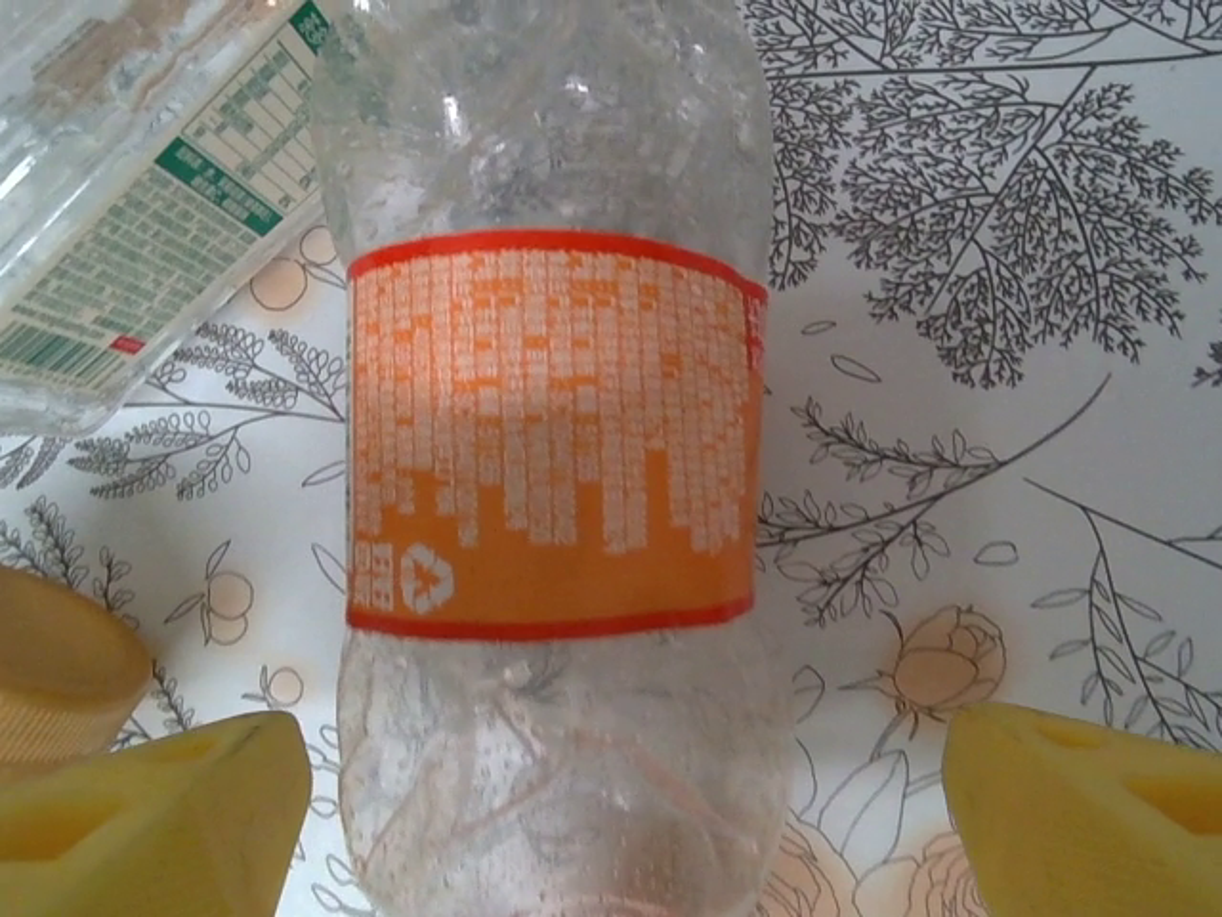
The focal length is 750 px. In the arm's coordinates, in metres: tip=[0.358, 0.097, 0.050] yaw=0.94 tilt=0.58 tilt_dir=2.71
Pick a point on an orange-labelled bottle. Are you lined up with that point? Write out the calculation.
Orange-labelled bottle: pixel (554, 440)
Spot straight below the gripper: (626, 742)
Offset right in the image: about -0.003 m
Offset up in the image: about 0.035 m
Image right, in the arm's axes = (cos(yaw), sin(yaw)) = (cos(0.94), sin(0.94)) = (0.590, 0.808)
Image up, in the arm's axes = (-sin(yaw), cos(yaw)) = (-0.808, 0.590)
Move = offset right * image right + offset up * image up = -0.003 * (0.590, 0.808) + 0.035 * (-0.808, 0.590) = (-0.030, 0.018) m
New position = tip + move = (0.358, 0.097) + (-0.030, 0.018) = (0.328, 0.115) m
Length of the move = sqrt((-0.030)^2 + 0.018^2) = 0.035 m
Lined up (within 0.02 m)? 0.035 >= 0.02, so no
